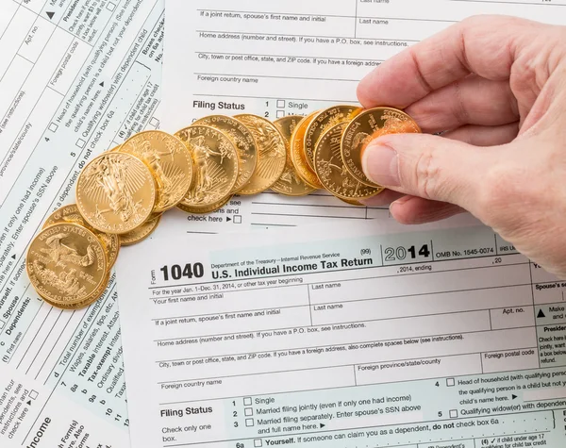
What does the stack of gold coins at column 199, row 185 measure lengthwise?
15.1 centimetres
Find the true width of the gold coin at column 67, row 264.
3.3 centimetres
Please compute the straight-line distance between the gold coin at column 67, row 264 and the stack of gold coins at column 199, row 185.
5.9 centimetres
camera to the stack of gold coins at column 199, row 185 distance pls
31.2 centimetres
